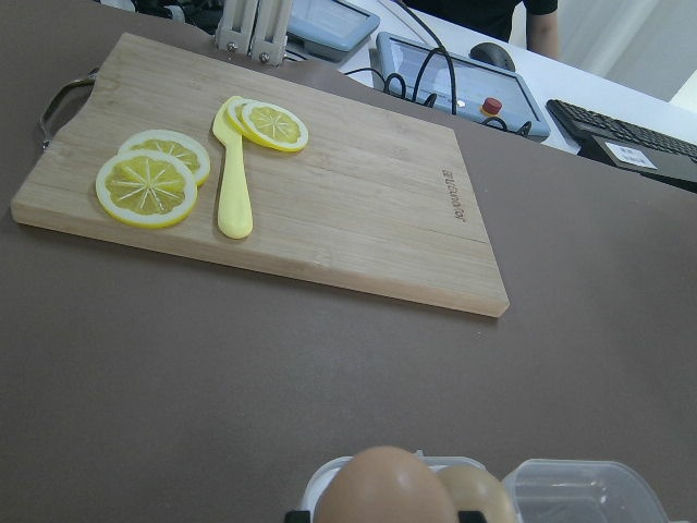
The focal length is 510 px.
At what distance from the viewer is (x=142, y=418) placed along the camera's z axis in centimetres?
24.7

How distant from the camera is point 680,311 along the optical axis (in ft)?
1.55

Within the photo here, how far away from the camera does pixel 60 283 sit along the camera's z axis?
0.926ft

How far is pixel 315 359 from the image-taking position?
0.30 m

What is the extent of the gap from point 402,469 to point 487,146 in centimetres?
47.7

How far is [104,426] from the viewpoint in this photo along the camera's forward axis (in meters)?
0.24

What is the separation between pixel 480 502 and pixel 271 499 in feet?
0.32

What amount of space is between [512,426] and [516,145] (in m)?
0.38

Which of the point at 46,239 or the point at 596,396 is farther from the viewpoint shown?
the point at 596,396

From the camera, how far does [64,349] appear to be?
0.26 metres

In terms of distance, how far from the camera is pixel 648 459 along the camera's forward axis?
0.34m

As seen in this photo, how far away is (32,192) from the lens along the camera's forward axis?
29.6 centimetres

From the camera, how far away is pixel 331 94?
1.736 ft

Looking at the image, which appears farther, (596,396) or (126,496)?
(596,396)

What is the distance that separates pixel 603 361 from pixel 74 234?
38.2 cm

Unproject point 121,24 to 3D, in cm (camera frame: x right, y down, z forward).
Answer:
(-22.0, -23.2, 48.9)

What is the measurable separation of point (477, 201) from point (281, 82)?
21.9 centimetres

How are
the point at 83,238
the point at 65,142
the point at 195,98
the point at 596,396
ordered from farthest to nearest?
the point at 195,98, the point at 596,396, the point at 65,142, the point at 83,238

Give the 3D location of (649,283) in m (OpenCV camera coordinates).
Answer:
(0.289, 0.019, 0.486)

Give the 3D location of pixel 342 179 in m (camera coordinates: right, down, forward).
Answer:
(-0.005, -0.069, 0.408)

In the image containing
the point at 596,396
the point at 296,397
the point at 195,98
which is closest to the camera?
the point at 296,397

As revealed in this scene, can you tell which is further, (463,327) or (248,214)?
(463,327)

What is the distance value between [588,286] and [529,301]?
0.08 meters
